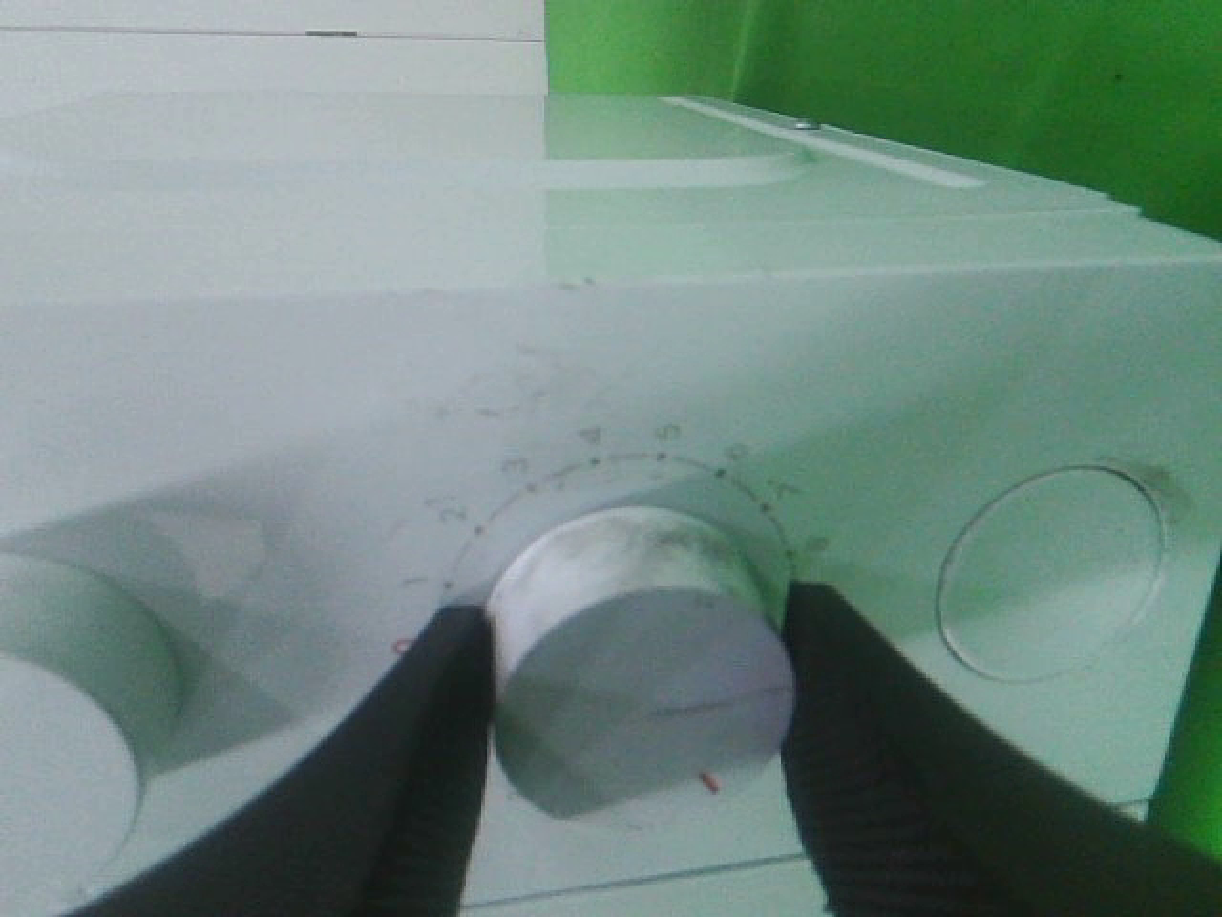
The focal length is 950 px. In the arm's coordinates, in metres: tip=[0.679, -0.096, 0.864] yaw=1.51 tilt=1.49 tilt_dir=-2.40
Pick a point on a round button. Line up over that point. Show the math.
Round button: at (1051, 574)
Where the gripper would land: (614, 671)
Gap right in the picture: about 0.001 m
Gap up in the picture: about 0.014 m
Picture right, in the arm's axes = (cos(yaw), sin(yaw)) = (cos(1.51), sin(1.51)) = (0.061, 0.998)
Picture up, in the arm's axes = (-sin(yaw), cos(yaw)) = (-0.998, 0.061)
Move = gap right * picture right + gap up * picture up = 0.001 * (0.061, 0.998) + 0.014 * (-0.998, 0.061) = (-0.014, 0.002) m
Goal = tip + move = (0.679, -0.096) + (-0.014, 0.002) = (0.665, -0.094) m
Distance to move = sqrt((-0.014)^2 + 0.002^2) = 0.014 m
Lined up before the move (within 0.02 m)? 0.014 < 0.02, so yes
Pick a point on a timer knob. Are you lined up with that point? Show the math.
Timer knob: at (638, 658)
Where the gripper would land: (614, 671)
Gap right in the picture: about 0.015 m
Gap up in the picture: about -0.001 m
Picture right, in the arm's axes = (cos(yaw), sin(yaw)) = (cos(1.51), sin(1.51)) = (0.061, 0.998)
Picture up, in the arm's axes = (-sin(yaw), cos(yaw)) = (-0.998, 0.061)
Move = gap right * picture right + gap up * picture up = 0.015 * (0.061, 0.998) + (-0.001) * (-0.998, 0.061) = (0.002, 0.015) m
Goal = tip + move = (0.679, -0.096) + (0.002, 0.015) = (0.681, -0.081) m
Distance to move = sqrt(0.002^2 + 0.015^2) = 0.015 m
Lined up (within 0.02 m)? 0.015 < 0.02, so yes
